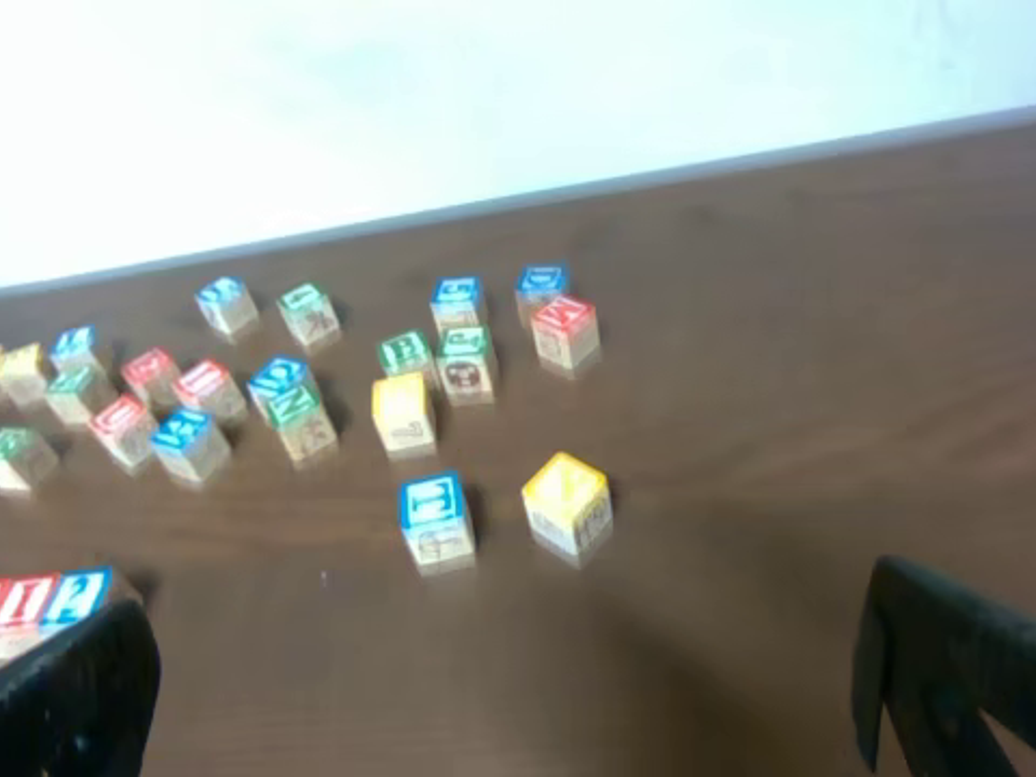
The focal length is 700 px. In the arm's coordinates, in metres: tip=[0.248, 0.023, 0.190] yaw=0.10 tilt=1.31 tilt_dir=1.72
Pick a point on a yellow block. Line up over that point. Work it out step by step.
Yellow block: pixel (566, 486)
Where the gripper would land: below the picture
Error right in the picture ≈ 0.007 m
Error up in the picture ≈ 0.171 m
Picture right, in the arm's axes = (cos(yaw), sin(yaw)) = (cos(0.10), sin(0.10)) = (0.995, 0.100)
Picture up, in the arm's axes = (-sin(yaw), cos(yaw)) = (-0.100, 0.995)
Move = error right × picture right + error up × picture up = 0.007 × (0.995, 0.100) + 0.171 × (-0.100, 0.995) = (-0.010, 0.171) m
Target = tip + move = (0.248, 0.023) + (-0.010, 0.171) = (0.238, 0.194) m
Distance to move = √((-0.010)² + 0.171²) = 0.171 m
Lined up to begin with (within 0.02 m)? 0.171 ≥ 0.02, so no
